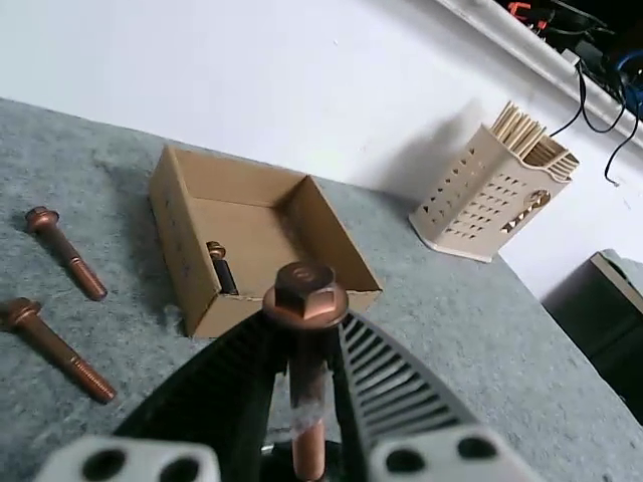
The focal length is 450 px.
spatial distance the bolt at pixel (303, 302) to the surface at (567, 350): 56.7cm
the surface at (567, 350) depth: 56.8cm
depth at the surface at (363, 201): 59.2cm
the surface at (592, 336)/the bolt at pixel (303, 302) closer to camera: the bolt at pixel (303, 302)
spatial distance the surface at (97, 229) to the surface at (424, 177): 46.8cm
